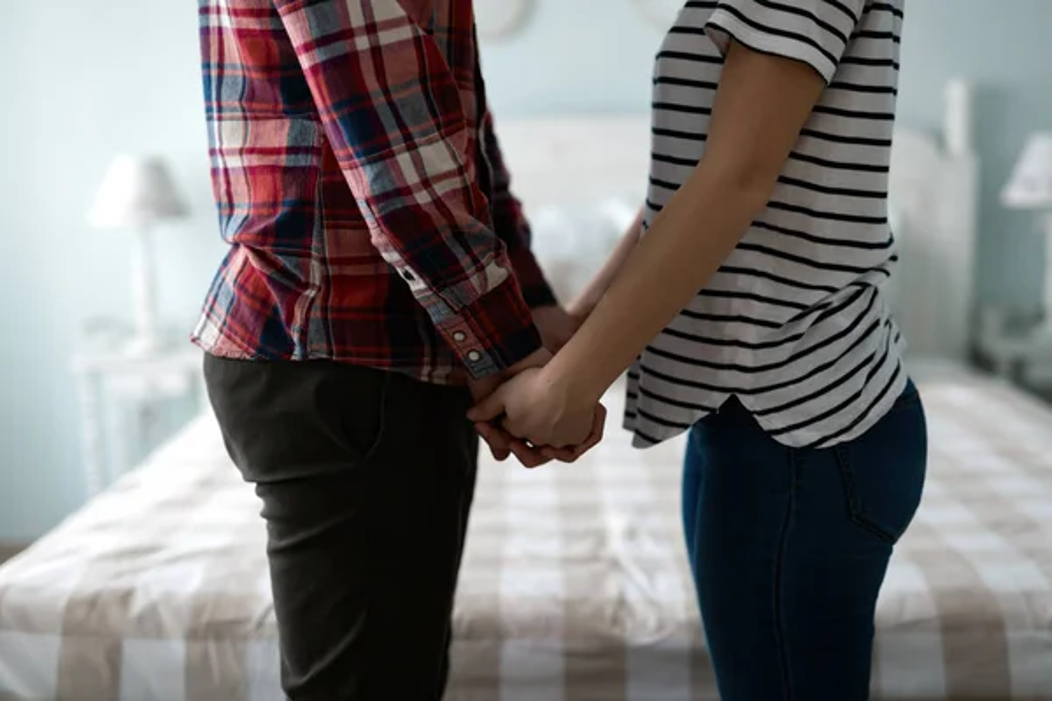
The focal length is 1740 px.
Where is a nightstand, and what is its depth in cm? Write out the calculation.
Location: (132, 400)
Edges: (85, 479), (176, 335)
Apparent span = √((176 - 85)² + (479 - 335)²) = 170 px
Actual span ≈ 39.5 cm
Distance = focal length × actual span / apparent span = 1740 × 39.5 / 170 = 404.3 cm
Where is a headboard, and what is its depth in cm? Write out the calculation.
Location: (916, 205)
Edges: (502, 146), (972, 240)
Apparent span = √((972 - 502)² + (240 - 146)²) = 479 px
Actual span ≈ 112.1 cm
Distance = focal length × actual span / apparent span = 1740 × 112.1 / 479 = 407.2 cm
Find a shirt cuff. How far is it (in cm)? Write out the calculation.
Location: (493, 332)
Edges: (460, 358), (526, 304)
Apparent span = √((526 - 460)² + (358 - 304)²) = 85 px
Actual span ≈ 9.4 cm
Distance = focal length × actual span / apparent span = 1740 × 9.4 / 85 = 192.4 cm
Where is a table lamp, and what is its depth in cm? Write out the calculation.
Location: (139, 214)
Edges: (135, 156), (146, 353)
Apparent span = √((146 - 135)² + (353 - 156)²) = 197 px
Actual span ≈ 43.5 cm
Distance = focal length × actual span / apparent span = 1740 × 43.5 / 197 = 384.2 cm
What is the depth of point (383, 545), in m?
1.875
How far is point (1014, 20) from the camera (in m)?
4.087
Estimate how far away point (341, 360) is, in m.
1.861
